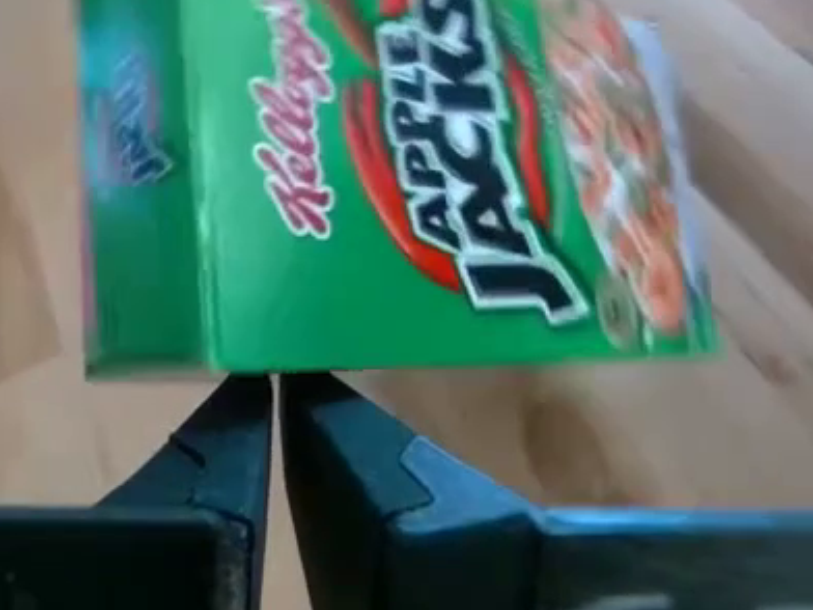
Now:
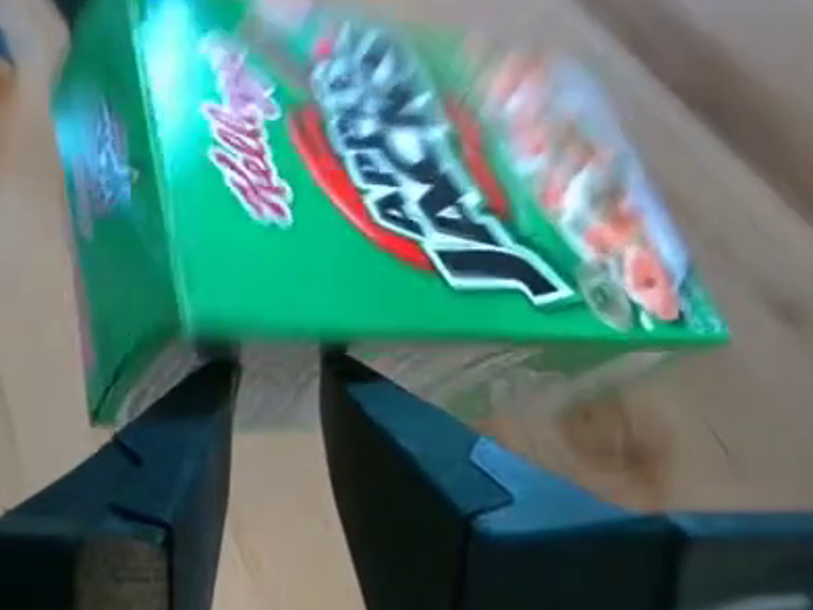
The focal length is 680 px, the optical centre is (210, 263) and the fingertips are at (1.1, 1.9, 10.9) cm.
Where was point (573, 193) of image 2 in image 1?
[612, 189]
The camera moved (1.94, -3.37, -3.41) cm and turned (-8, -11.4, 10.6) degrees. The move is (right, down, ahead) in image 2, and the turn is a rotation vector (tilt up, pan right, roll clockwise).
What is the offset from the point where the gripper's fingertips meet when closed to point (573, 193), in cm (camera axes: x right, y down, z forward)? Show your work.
Same point in image 1: (612, 189)
Lens distortion: small
Without the rotation = (612, 189) rotated by (8, 11.4, -10.6) degrees = (806, -31)
Disparity in x = 806 - 573 = 233 px
Pixels from centre = 806 - 210 = 596 px
Depth = (focal length · move right - pixels from centre · move ahead) / disparity = (680 · 1.94 - 596 · (-3.41)) / 233 = (1319.2 - (-2032.36)) / 233 = 3351.56 / 233 = 14.4 cm
Right of the camera = (x - centre x) · depth / focal length = (573 - 210) · 14.4 / 680 = 7.7 cm
Down from the camera = (y - centre y) · depth / focal length = (193 - 263) · 14.4 / 680 = -1.5 cm
From the fingertips = (right, down, depth) - fingertips = (7.7, -1.5, 14.4) - (1.1, 1.9, 10.9) = (6.6, -3.4, 3.5) cm
Between the fingers? no
